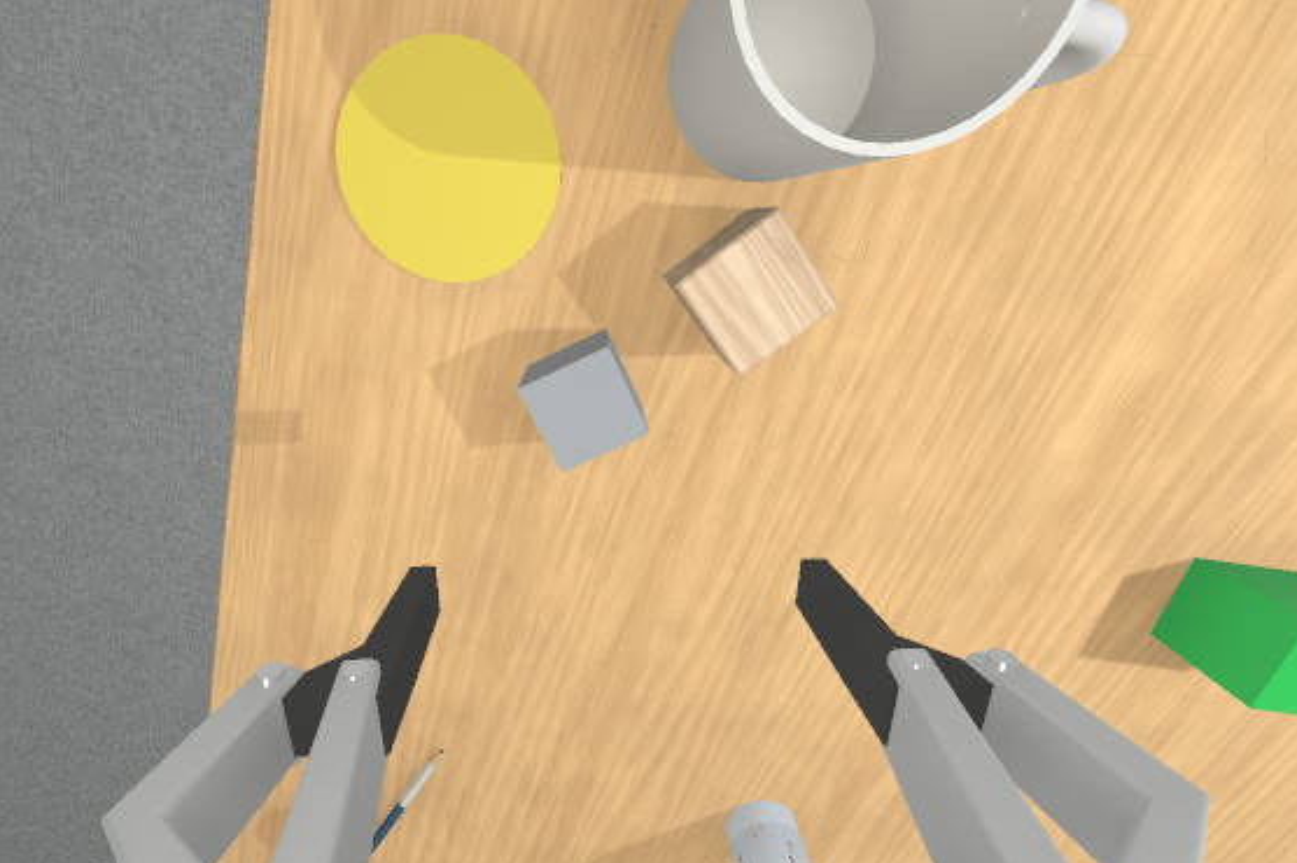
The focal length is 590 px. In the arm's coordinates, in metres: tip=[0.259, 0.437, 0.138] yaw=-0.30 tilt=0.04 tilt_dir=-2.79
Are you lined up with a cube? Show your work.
Cube: pixel (584, 402)
Spot straight below the gripper: (606, 427)
Error right in the picture ≈ -0.009 m
Error up in the picture ≈ 0.012 m
Picture right, in the arm's axes = (cos(yaw), sin(yaw)) = (cos(-0.30), sin(-0.30)) = (0.955, -0.296)
Picture up, in the arm's axes = (-sin(yaw), cos(yaw)) = (0.296, 0.955)
Move = error right * picture right + error up * picture up = -0.009 * (0.955, -0.296) + 0.012 * (0.296, 0.955) = (-0.005, 0.014) m
Goal = tip + move = (0.259, 0.437) + (-0.005, 0.014) = (0.254, 0.451) m
Length of the move = sqrt((-0.005)^2 + 0.014^2) = 0.015 m
Lined up (within 0.02 m)? 0.015 < 0.02, so yes
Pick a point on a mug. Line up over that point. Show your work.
Mug: pixel (885, 19)
Spot straight below the gripper: (606, 427)
Error right in the picture ≈ 0.104 m
Error up in the picture ≈ 0.151 m
Picture right, in the arm's axes = (cos(yaw), sin(yaw)) = (cos(-0.30), sin(-0.30)) = (0.955, -0.296)
Picture up, in the arm's axes = (-sin(yaw), cos(yaw)) = (0.296, 0.955)
Move = error right * picture right + error up * picture up = 0.104 * (0.955, -0.296) + 0.151 * (0.296, 0.955) = (0.144, 0.113) m
Goal = tip + move = (0.259, 0.437) + (0.144, 0.113) = (0.403, 0.550) m
Length of the move = sqrt(0.144^2 + 0.113^2) = 0.183 m
Lined up to begin with (within 0.02 m)? 0.183 >= 0.02, so no
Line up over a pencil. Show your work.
Pencil: pixel (407, 798)
Spot straight below the gripper: (606, 427)
Error right in the picture ≈ -0.127 m
Error up in the picture ≈ -0.265 m
Picture right, in the arm's axes = (cos(yaw), sin(yaw)) = (cos(-0.30), sin(-0.30)) = (0.955, -0.296)
Picture up, in the arm's axes = (-sin(yaw), cos(yaw)) = (0.296, 0.955)
Move = error right * picture right + error up * picture up = -0.127 * (0.955, -0.296) + (-0.265) * (0.296, 0.955) = (-0.200, -0.215) m
Goal = tip + move = (0.259, 0.437) + (-0.200, -0.215) = (0.059, 0.222) m
Length of the move = sqrt((-0.200)^2 + (-0.215)^2) = 0.294 m
Lined up to begin with (within 0.02 m)? 0.294 >= 0.02, so no
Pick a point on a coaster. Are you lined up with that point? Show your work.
Coaster: pixel (449, 157)
Spot straight below the gripper: (606, 427)
Error right in the picture ≈ -0.066 m
Error up in the picture ≈ 0.108 m
Picture right, in the arm's axes = (cos(yaw), sin(yaw)) = (cos(-0.30), sin(-0.30)) = (0.955, -0.296)
Picture up, in the arm's axes = (-sin(yaw), cos(yaw)) = (0.296, 0.955)
Move = error right * picture right + error up * picture up = -0.066 * (0.955, -0.296) + 0.108 * (0.296, 0.955) = (-0.031, 0.123) m
Goal = tip + move = (0.259, 0.437) + (-0.031, 0.123) = (0.228, 0.560) m
Length of the move = sqrt((-0.031)^2 + 0.123^2) = 0.127 m
Lined up (within 0.02 m)? 0.127 >= 0.02, so no
